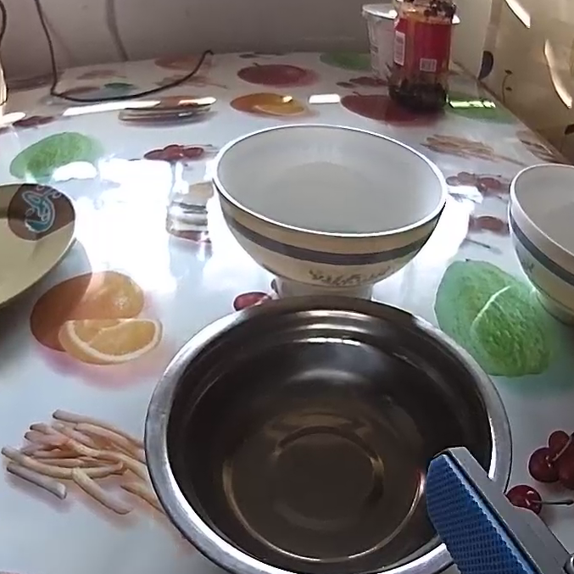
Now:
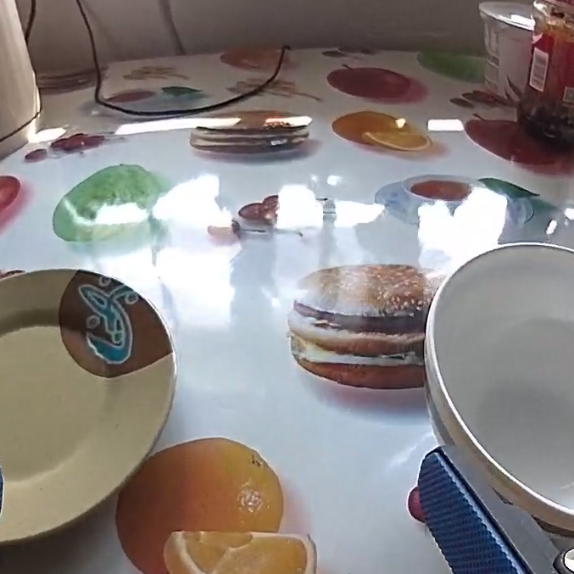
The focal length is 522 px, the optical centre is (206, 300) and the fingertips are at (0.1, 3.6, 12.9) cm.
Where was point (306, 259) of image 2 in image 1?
[187, 178]
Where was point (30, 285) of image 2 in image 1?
out of view
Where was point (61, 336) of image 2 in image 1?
[7, 222]
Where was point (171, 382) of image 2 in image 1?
[73, 234]
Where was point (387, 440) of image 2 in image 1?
[225, 269]
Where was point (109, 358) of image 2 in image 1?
[38, 229]
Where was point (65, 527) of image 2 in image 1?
out of view
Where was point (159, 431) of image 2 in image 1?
[61, 259]
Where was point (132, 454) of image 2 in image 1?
[41, 271]
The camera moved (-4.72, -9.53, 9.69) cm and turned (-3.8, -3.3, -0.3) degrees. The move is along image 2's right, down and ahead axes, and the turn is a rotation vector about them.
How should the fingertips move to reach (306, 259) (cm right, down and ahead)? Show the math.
Match in image 1: (187, 178)
Lens distortion: small
With the camera's turn undone = (187, 178) rotated by (3.8, 3.3, 0.3) degrees = (218, 141)
Disparity in y = 141 - 259 = -118 px
Pixels from centre = 141 - 300 = -159 px
Depth = (focal length · move down - pixels from centre · move ahead) / disparity = (522 · (-9.53) - (-159) · 9.69) / (-118) = (-4974.66 - (-1540.71)) / (-118) = -3433.95 / (-118) = 29.1 cm
Right of the camera = (x - centre x) · depth / focal length = (306 - 206) · 29.1 / 522 = 5.6 cm
Down from the camera = (y - centre y) · depth / focal length = (259 - 300) · 29.1 / 522 = -2.3 cm
Offset = (right, down, depth) - fingertips = (5.6, -2.3, 29.1) - (0.1, 3.6, 12.9) = (5.5, -5.9, 16.2) cm
Between the fingers? no
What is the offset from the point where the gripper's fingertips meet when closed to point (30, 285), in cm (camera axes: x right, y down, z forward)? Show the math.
Match in image 1: out of view, so can't triangulate
Estimated depth ≈ 26.7 cm
Right of the camera ≈ -9.4 cm
Down from the camera ≈ -0.8 cm
Offset = (right, down, depth) - fingertips = (-9.4, -0.8, 26.7) - (0.1, 3.6, 12.9) = (-9.5, -4.4, 13.8) cm
Between the fingers? no
